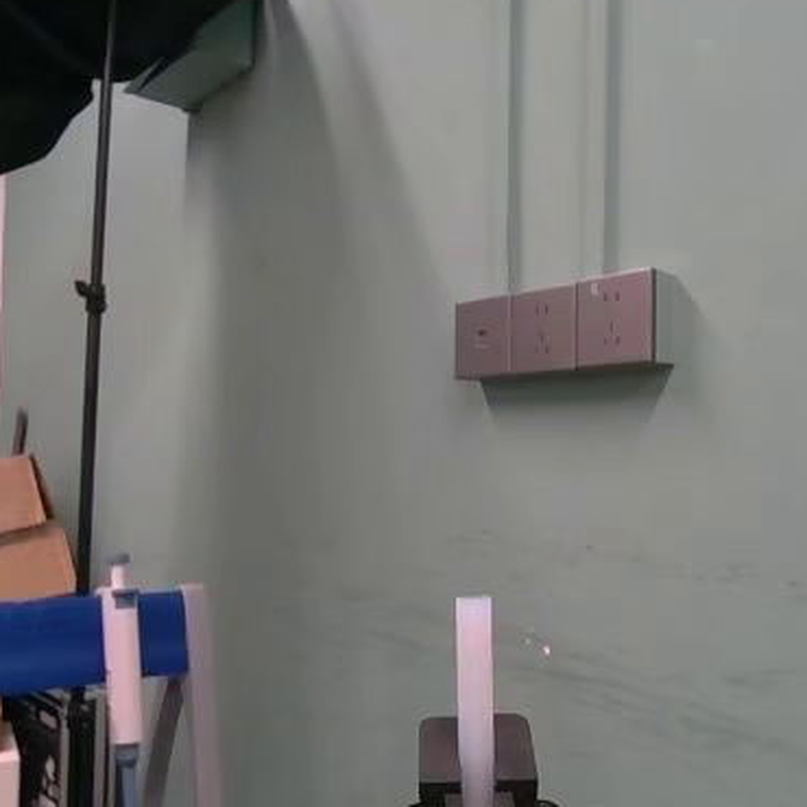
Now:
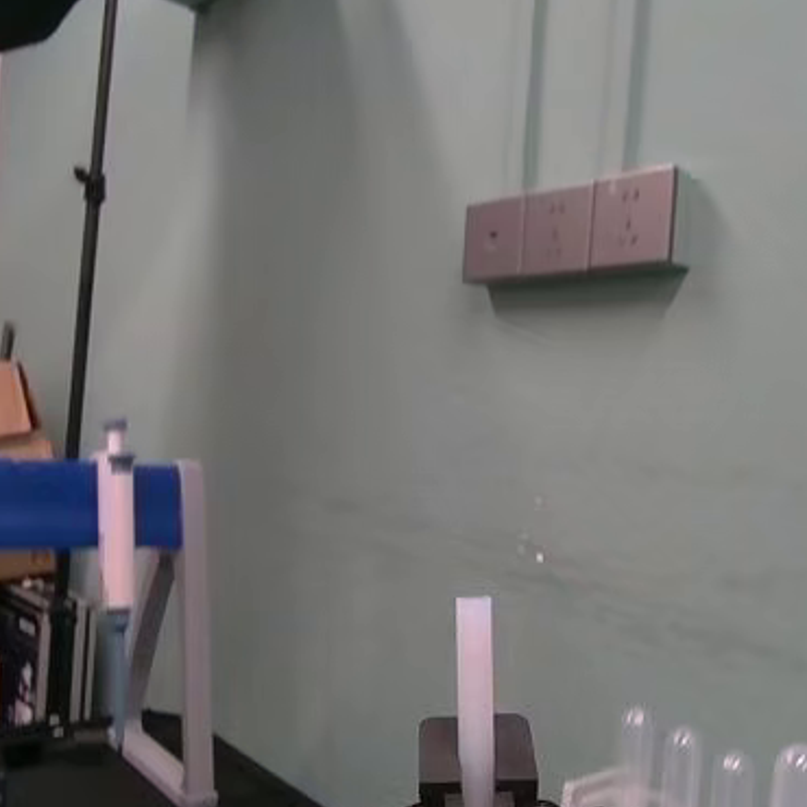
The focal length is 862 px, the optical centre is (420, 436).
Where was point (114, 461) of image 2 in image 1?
[118, 596]
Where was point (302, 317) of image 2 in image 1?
[303, 409]
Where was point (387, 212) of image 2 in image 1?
[379, 308]
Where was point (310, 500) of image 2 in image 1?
[320, 591]
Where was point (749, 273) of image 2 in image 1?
[730, 370]
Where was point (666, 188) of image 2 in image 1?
[645, 290]
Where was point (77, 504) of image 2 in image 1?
[83, 641]
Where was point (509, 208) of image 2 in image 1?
[495, 307]
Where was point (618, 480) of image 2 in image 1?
[617, 574]
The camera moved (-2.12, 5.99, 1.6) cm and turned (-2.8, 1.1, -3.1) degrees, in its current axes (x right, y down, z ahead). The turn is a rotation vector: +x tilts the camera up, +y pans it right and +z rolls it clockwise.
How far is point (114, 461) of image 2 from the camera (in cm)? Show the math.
Match in image 1: (118, 596)
Lens distortion: small
With the camera's turn undone = (118, 596) rotated by (2.8, -1.1, 3.1) degrees = (95, 537)
Shift in y = 537 - 461 = 76 px
Pixels from centre = 537 - 436 = 101 px
Depth = (focal length * move down - pixels from centre * move ahead) / shift = (862 * 5.99 - 101 * 1.6) / 76 = (5163.38 - 161.6) / 76 = 5001.78 / 76 = 65.8 cm
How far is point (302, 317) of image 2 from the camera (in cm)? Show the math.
Match in image 1: (303, 409)
Lens distortion: small
With the camera's turn undone = (303, 409) rotated by (2.8, -1.1, 3.1) degrees = (289, 360)
Shift in y = 360 - 317 = 43 px
Pixels from centre = 360 - 436 = -76 px
Depth = (focal length * move down - pixels from centre * move ahead) / shift = (862 * 5.99 - (-76) * 1.6) / 43 = (5163.38 - (-121.6)) / 43 = 5284.98 / 43 = 122.9 cm
